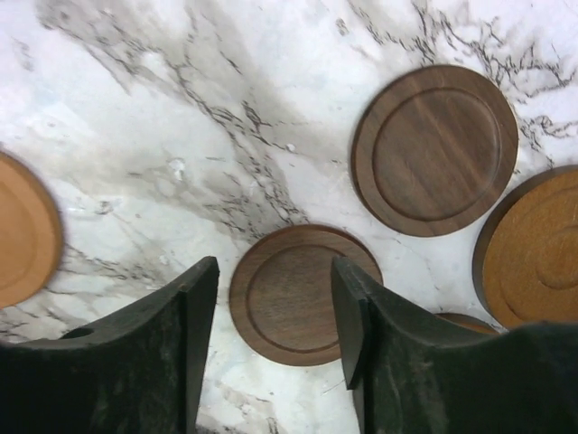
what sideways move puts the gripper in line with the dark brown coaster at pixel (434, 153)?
That's 8.4 cm right.

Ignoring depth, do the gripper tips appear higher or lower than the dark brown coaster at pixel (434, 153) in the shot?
In the shot, the gripper tips appear lower than the dark brown coaster at pixel (434, 153).

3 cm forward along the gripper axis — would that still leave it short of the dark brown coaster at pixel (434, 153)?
Yes.

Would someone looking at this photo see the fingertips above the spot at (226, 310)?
Yes.

